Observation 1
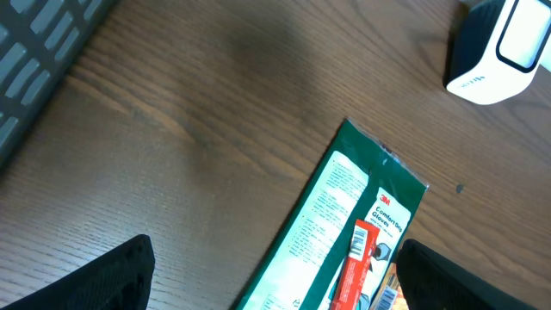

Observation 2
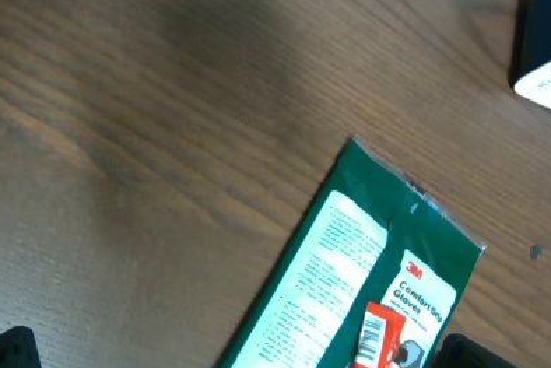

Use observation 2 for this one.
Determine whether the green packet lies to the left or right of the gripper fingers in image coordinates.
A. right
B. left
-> A
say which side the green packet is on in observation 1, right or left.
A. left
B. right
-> B
